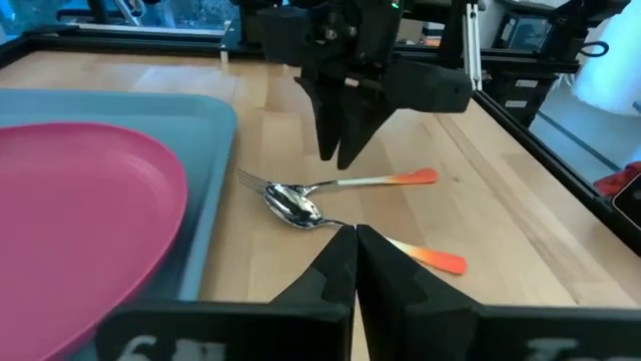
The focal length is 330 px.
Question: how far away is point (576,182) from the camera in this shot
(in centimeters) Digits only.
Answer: 34.5

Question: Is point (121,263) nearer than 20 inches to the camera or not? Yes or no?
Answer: yes

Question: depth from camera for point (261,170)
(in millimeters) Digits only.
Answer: 331

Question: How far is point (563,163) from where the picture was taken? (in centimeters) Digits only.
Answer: 37.2

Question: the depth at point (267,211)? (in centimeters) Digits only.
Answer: 28.5

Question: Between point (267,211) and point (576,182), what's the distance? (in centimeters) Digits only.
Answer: 32.7

